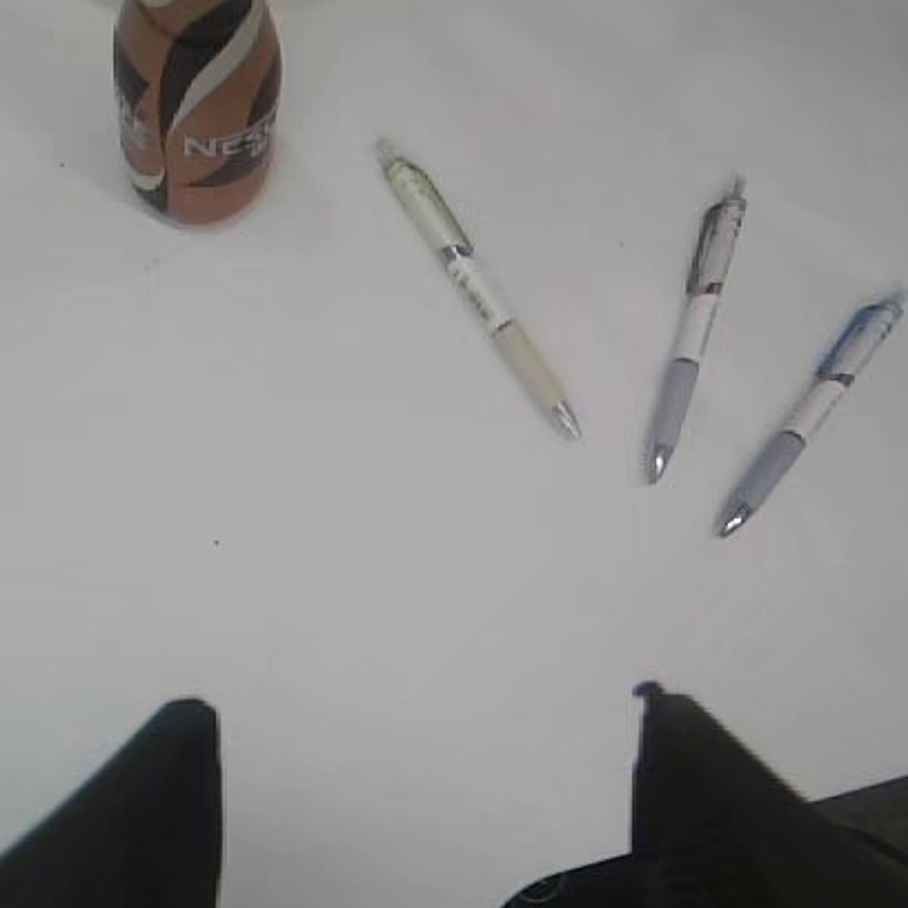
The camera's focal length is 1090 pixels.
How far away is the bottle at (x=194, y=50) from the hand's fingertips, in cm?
Approx. 28.5 centimetres
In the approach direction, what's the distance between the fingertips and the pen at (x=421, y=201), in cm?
Approx. 36.7 centimetres
